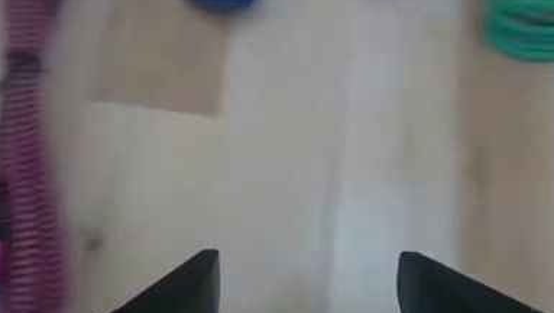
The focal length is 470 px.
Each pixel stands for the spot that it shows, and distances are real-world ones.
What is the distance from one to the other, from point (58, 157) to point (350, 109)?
10.2 centimetres

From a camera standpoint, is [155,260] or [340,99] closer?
[155,260]

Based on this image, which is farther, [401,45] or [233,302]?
[401,45]

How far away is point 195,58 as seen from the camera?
0.567 feet

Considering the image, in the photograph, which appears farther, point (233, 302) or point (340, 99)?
point (340, 99)

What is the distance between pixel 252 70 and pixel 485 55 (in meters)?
0.088

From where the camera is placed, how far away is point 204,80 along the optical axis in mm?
171

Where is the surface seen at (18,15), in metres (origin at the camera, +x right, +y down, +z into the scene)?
(-0.084, -0.046, 0.154)

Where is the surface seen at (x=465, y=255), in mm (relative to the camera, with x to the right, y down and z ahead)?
(63, 33, 159)

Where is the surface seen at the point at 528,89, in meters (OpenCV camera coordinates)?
(0.094, -0.025, 0.181)

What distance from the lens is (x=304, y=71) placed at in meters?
0.175

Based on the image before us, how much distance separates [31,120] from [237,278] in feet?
0.262

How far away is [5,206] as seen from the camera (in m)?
0.135

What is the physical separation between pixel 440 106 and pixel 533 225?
52 millimetres

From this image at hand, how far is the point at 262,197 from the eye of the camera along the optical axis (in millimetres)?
159

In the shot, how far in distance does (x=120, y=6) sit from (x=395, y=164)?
0.377ft

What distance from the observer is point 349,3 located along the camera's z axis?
0.186 meters

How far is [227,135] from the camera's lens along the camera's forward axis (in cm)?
16.5

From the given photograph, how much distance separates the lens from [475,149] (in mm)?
172

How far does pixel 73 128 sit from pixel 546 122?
169mm

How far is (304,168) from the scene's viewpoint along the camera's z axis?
0.164m
